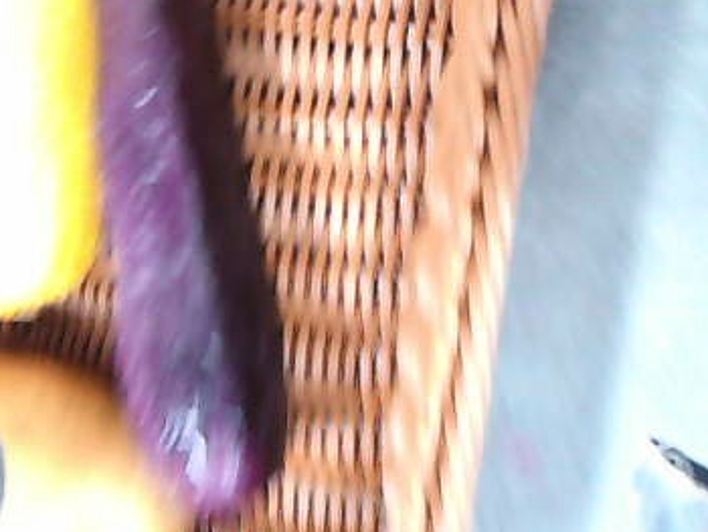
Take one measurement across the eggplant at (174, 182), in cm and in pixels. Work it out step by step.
Physical size ≈ 3.5 cm
Endpoints: (106, 187), (245, 177)
Size in the image = √((245 − 106)² + (187 − 177)²) = 139 px
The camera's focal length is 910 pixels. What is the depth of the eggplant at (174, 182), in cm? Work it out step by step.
Depth = focal length × physical size / size in the image = 910 × 3.5 / 139 = 22.9 cm
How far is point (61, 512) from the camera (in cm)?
23.9
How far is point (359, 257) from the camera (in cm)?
25.2
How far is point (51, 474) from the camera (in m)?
0.241
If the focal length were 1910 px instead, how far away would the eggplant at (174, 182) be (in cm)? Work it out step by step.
Depth = focal length × physical size / size in the image = 1910 × 3.5 / 139 = 48.1 cm
